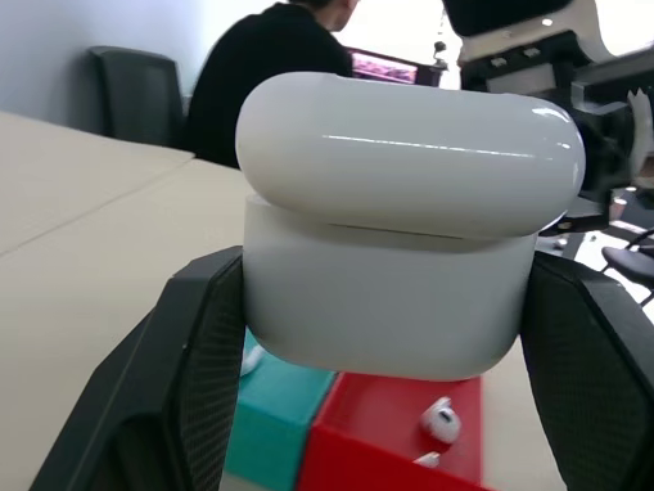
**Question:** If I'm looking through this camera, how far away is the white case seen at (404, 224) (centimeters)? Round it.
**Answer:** 8 centimeters

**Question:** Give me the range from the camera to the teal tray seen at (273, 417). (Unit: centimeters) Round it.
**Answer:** 22 centimeters

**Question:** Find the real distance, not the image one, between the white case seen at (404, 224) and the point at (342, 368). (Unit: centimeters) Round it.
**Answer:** 3 centimeters

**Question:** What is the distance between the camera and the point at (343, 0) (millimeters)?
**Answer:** 1014 millimeters

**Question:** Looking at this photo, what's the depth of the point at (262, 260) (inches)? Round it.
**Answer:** 3 inches

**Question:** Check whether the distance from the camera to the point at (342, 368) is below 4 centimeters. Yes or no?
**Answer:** No

